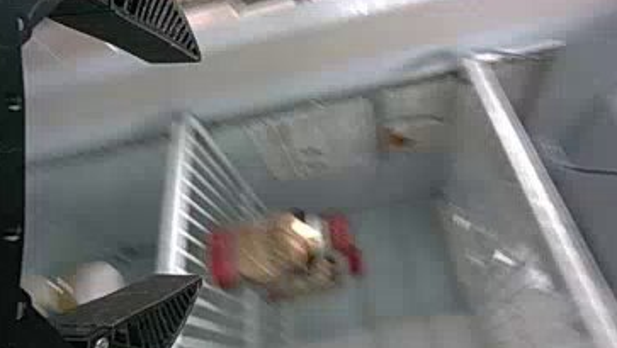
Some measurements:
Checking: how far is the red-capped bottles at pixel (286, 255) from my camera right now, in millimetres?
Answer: 331
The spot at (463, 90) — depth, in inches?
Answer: 14.7
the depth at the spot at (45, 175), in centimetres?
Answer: 45.1
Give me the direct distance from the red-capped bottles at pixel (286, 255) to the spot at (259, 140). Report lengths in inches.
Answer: 6.4
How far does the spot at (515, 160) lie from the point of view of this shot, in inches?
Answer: 10.6
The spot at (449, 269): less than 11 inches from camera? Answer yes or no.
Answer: no
